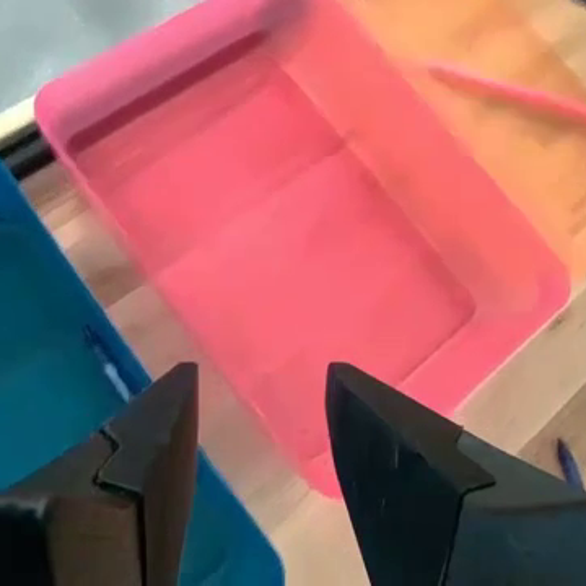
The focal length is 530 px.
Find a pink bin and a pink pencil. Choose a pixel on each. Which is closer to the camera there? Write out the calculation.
Pink bin: pixel (329, 243), depth: about 34.1 cm
Pink pencil: pixel (568, 108), depth: about 39.8 cm
Depths: 34.1 < 39.8
Closer to the camera: pink bin
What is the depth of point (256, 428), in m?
0.307
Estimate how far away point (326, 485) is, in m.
0.285
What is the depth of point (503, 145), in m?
0.379
